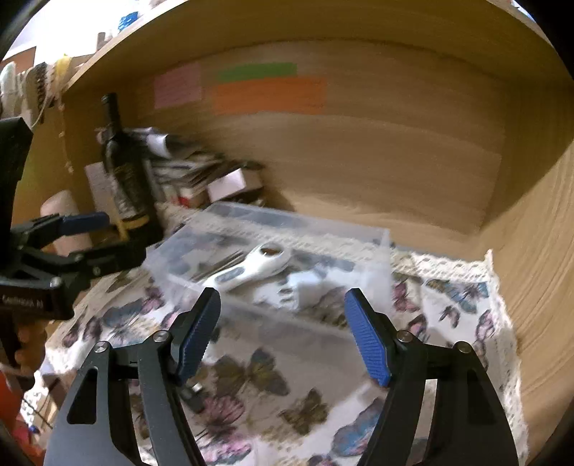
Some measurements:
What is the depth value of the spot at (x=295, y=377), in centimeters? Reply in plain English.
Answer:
About 18.4 cm.
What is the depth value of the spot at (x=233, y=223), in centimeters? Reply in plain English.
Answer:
About 35.3 cm.
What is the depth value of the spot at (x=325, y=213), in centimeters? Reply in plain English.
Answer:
About 40.3 cm.
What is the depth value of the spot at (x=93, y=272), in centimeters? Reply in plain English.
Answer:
About 8.9 cm.
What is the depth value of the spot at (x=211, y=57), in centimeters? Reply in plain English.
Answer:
About 29.6 cm.
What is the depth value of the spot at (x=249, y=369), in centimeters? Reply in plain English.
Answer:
About 19.2 cm.
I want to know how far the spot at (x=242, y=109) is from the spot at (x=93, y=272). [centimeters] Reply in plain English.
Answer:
Looks like 35.9 cm.
